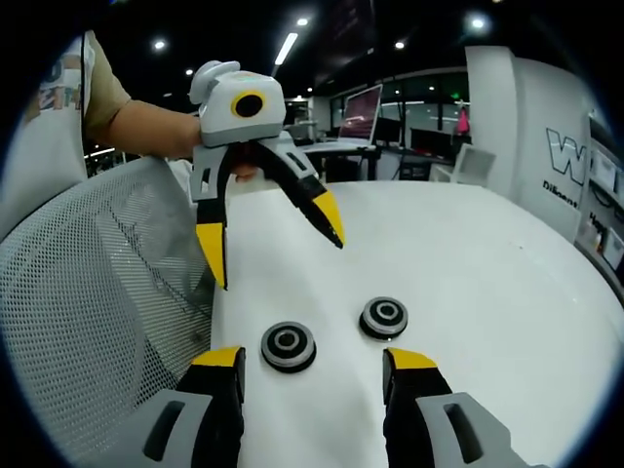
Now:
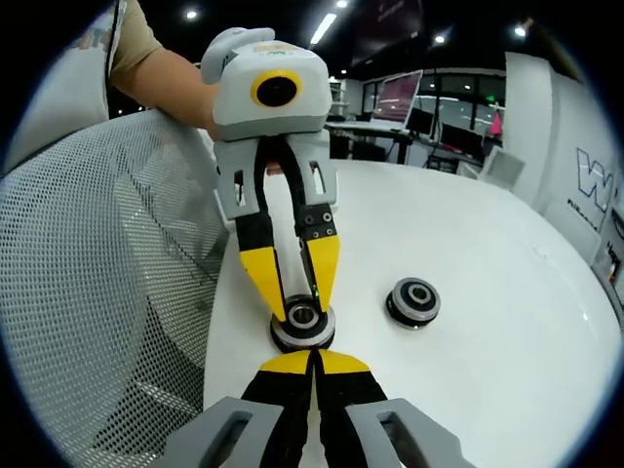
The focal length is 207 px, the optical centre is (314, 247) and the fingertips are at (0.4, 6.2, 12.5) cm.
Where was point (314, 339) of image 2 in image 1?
[297, 358]
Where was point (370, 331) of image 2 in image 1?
[347, 348]
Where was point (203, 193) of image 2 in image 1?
[185, 231]
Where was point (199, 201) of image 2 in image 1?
[182, 238]
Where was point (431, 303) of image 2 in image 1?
[399, 317]
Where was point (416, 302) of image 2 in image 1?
[385, 319]
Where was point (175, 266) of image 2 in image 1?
[165, 302]
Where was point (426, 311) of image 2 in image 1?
[395, 325]
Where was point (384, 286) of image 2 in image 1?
[356, 307]
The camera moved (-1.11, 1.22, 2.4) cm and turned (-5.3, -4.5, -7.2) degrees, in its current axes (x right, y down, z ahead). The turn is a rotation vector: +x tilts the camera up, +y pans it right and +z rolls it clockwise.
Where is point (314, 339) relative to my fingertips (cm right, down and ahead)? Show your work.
Match in image 1: (297, 358)
Lens distortion: too large to triangulate
Estimated depth ≈ 11.5 cm
Right of the camera ≈ 0.0 cm
Down from the camera ≈ 5.5 cm
From the fingertips = (right, down, depth) - fingertips = (0.0, 5.5, 11.5) - (0.4, 6.2, 12.5) = (-0.4, -0.7, -1.0) cm
Between the fingers? yes
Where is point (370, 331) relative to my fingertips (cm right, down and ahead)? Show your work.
Match in image 1: (347, 348)
Lens distortion: too large to triangulate
Estimated depth ≈ 13.8 cm
Right of the camera ≈ 4.1 cm
Down from the camera ≈ 6.2 cm
From the fingertips = (right, down, depth) - fingertips = (4.1, 6.2, 13.8) - (0.4, 6.2, 12.5) = (3.7, 0.0, 1.3) cm
Between the fingers? maybe
